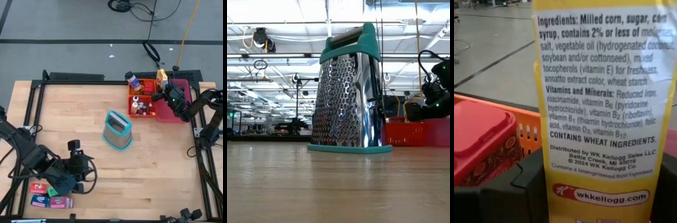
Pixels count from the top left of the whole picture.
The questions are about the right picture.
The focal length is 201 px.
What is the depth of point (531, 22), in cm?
442.1
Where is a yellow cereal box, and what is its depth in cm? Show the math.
Position in the image: (607, 106)
Opposite edges: (539, 111), (670, 111)
Span in pixels = 670 - 539 = 131 px
True span ≈ 4.1 cm
Depth = focal length × true span / span in pixels = 201 × 4.1 / 131 = 6.3 cm
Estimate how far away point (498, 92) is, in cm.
195.1
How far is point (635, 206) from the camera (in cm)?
7.1
